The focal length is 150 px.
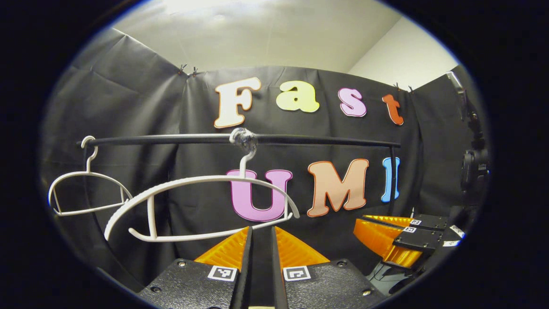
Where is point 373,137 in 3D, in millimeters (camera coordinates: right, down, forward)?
(523, -105, 677)

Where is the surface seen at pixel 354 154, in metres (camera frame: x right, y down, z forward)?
(0.372, 0.000, 0.639)

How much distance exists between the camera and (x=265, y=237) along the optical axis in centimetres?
55.2

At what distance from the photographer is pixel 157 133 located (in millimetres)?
563

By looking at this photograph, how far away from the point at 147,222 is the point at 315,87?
44.26 inches

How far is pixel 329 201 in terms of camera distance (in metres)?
0.588

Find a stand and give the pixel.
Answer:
(176, 139)

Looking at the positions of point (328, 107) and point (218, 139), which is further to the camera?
point (328, 107)

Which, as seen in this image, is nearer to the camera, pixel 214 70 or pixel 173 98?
pixel 173 98

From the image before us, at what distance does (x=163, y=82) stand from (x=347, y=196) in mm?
1159

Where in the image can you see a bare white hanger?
(198, 207)

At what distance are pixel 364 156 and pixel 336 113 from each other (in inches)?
11.03

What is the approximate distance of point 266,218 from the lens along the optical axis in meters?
0.603

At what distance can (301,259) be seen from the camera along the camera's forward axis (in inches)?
3.31

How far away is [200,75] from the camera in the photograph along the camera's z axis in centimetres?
84.4

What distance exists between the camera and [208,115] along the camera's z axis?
0.738 m

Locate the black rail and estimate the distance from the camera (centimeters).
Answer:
(316,140), 27.4 centimeters

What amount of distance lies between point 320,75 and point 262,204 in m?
0.890

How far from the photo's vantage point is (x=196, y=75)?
33.28 inches
